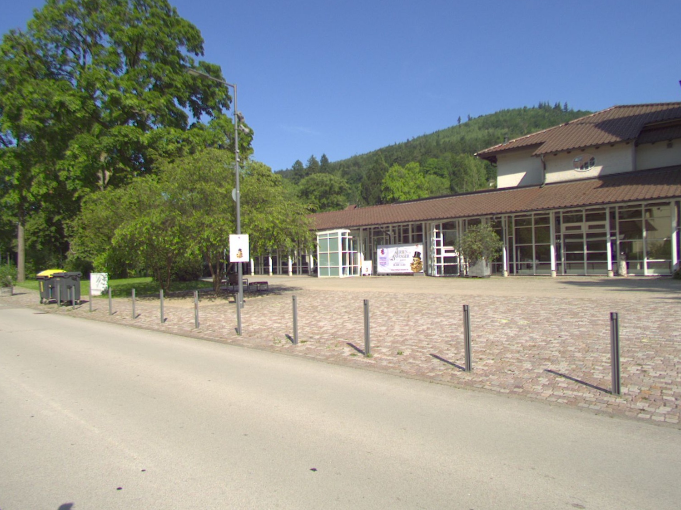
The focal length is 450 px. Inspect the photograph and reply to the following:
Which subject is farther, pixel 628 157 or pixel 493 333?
pixel 628 157

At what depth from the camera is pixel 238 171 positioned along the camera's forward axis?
17362 millimetres

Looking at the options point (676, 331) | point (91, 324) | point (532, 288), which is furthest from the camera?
point (532, 288)

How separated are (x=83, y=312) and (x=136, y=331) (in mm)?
6550

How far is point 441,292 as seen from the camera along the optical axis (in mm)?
16943

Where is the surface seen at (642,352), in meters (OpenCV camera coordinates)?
(4.44, 1.39, 6.89)

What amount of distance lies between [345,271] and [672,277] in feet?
55.6

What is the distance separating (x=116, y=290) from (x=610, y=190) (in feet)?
82.5

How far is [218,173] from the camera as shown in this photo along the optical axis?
1626cm

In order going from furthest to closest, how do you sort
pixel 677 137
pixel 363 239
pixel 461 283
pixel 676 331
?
pixel 363 239
pixel 677 137
pixel 461 283
pixel 676 331

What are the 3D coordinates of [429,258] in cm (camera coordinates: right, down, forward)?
(528, 19, 2740)

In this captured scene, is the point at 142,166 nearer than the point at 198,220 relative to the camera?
No

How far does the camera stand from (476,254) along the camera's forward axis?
77.7 ft

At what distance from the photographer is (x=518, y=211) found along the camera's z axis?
23.0 m

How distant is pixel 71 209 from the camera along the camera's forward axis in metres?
40.2

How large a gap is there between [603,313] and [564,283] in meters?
9.04

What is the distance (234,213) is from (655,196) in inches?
676

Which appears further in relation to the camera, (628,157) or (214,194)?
(628,157)

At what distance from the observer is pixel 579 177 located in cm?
2623

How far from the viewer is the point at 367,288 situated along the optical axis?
20.7 metres

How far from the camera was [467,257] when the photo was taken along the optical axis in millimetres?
23645

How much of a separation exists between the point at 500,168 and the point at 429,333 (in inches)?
1024

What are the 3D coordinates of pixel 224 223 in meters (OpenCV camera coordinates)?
(-4.06, -1.06, 15.65)
